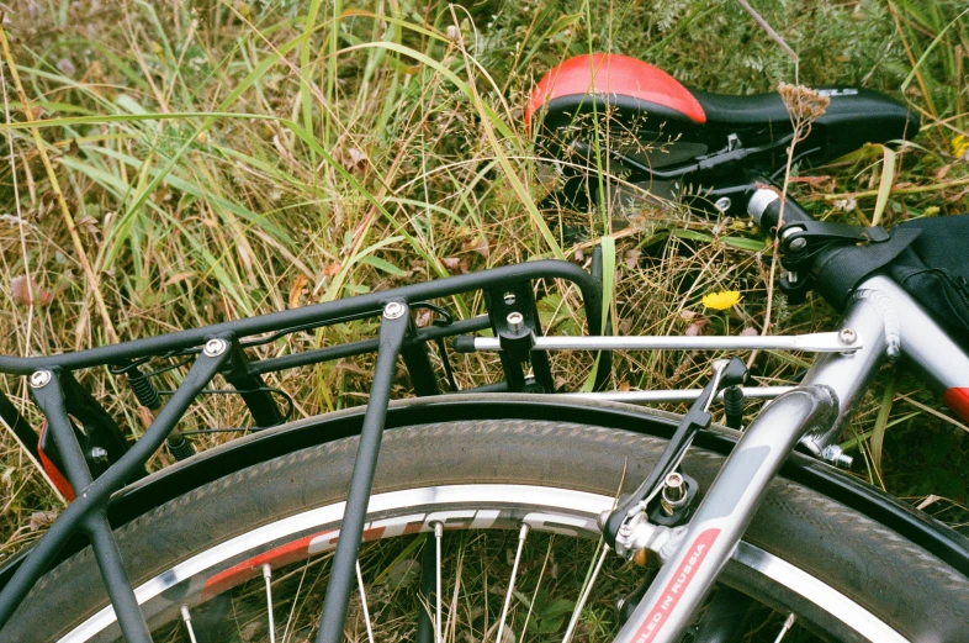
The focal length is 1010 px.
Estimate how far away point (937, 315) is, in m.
0.580
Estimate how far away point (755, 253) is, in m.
0.751
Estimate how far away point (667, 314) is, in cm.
75.9
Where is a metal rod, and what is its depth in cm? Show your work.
Pixel: (695, 343)
Endpoints: (474, 343), (862, 343)
Size in the image = 862 - 474 = 388 px
Physical size ~ 22.0 cm
Depth = focal length * physical size / size in the image = 1010 * 22.0 / 388 = 57.3 cm
